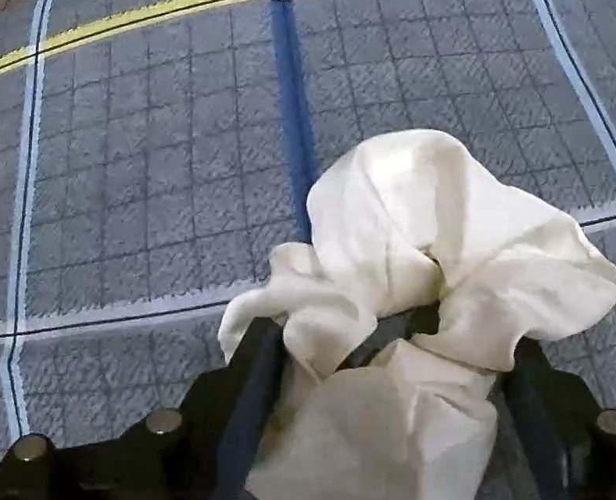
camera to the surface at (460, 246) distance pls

Looks like 10.6 centimetres.

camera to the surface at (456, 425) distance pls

Looks like 9.2 centimetres.

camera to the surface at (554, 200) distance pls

Looks like 12.9 centimetres.

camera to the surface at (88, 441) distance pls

Looks like 12.0 centimetres.

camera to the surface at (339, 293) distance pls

Looks like 11.0 centimetres.

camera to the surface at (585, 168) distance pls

Looks like 13.2 centimetres.

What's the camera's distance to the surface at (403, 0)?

Around 15.5 centimetres.

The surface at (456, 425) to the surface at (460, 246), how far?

Best guess: 4.1 centimetres.

